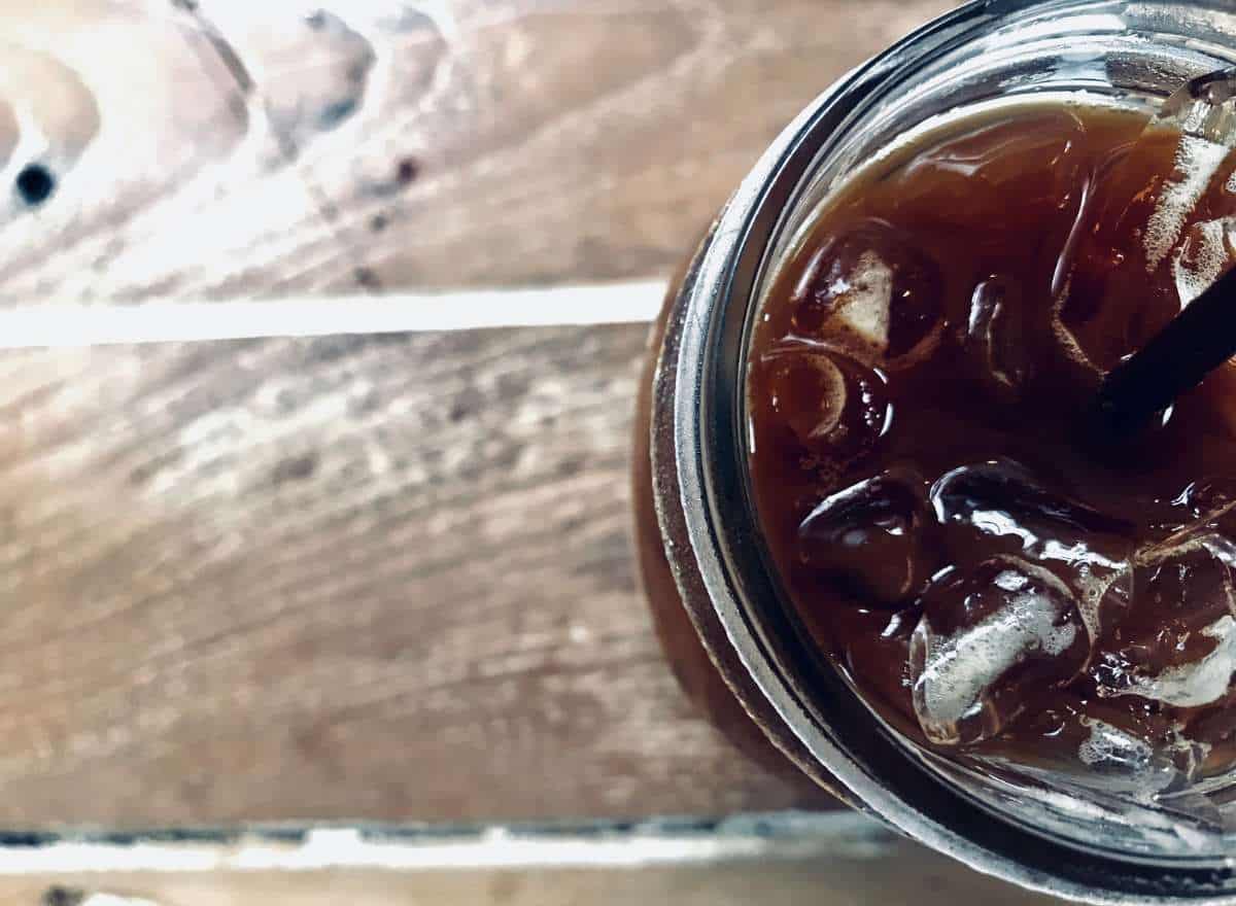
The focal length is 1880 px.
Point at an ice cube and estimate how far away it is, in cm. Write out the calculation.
Position in the image: (1038, 528)
Endpoints: (941, 476), (1127, 580)
Size in pixels = √((1127 - 941)² + (580 - 476)²) = 213 px
Real size ≈ 1.9 cm
Depth = focal length · real size / size in pixels = 1880 · 1.9 / 213 = 16.8 cm
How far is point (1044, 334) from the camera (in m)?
0.169
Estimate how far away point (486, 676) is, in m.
0.220
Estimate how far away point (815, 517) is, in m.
0.167
